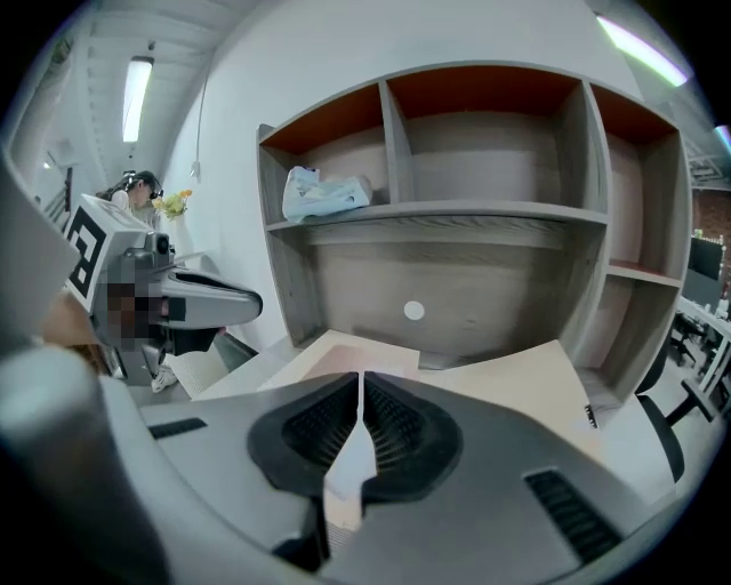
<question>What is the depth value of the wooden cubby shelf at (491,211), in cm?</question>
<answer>Approximately 19.2 cm.</answer>
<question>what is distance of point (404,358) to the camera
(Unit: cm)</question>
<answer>Approximately 35.4 cm.</answer>
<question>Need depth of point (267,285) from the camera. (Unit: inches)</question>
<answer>Approximately 25.0 in.</answer>
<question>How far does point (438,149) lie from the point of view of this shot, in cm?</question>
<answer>Approximately 26.3 cm.</answer>
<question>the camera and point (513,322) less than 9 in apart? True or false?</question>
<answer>False.</answer>
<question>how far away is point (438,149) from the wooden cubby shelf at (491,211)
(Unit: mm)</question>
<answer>Approximately 182 mm.</answer>
